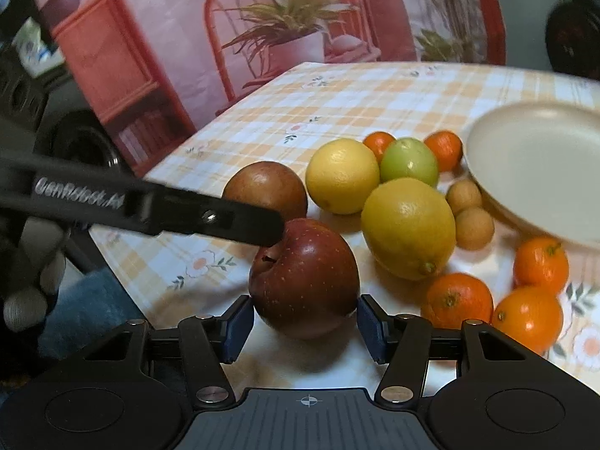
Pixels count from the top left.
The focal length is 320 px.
Taking x as the pixel column, increasing rightward, which object would argmax over x return: the orange fruit @ (456, 298) or the dark red apple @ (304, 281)?
(a) the orange fruit (b) the dark red apple
a
If you edit the photo so the orange fruit @ (456, 298) and the dark red apple trade places, would the dark red apple then be on the right or left of the orange fruit @ (456, 298)?
(a) left (b) right
b
